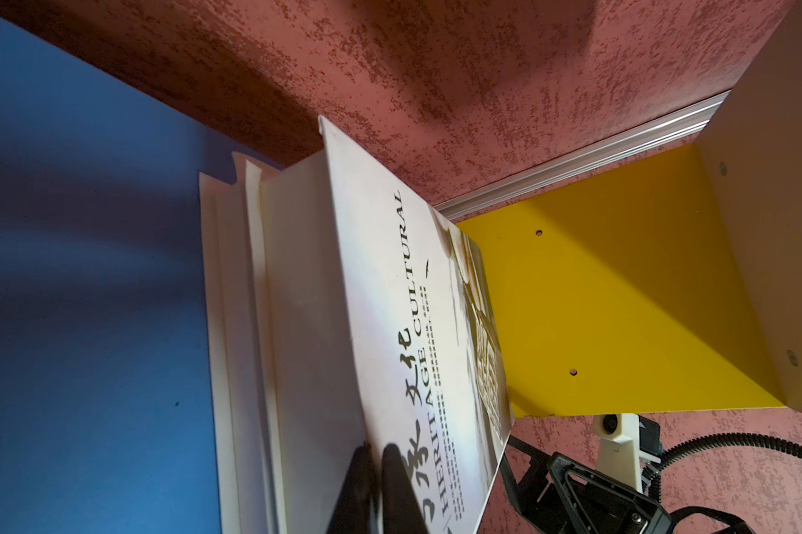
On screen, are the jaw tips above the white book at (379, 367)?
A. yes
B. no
B
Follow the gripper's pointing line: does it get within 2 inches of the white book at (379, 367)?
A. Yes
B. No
A
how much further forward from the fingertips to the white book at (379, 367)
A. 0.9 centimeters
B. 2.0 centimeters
B
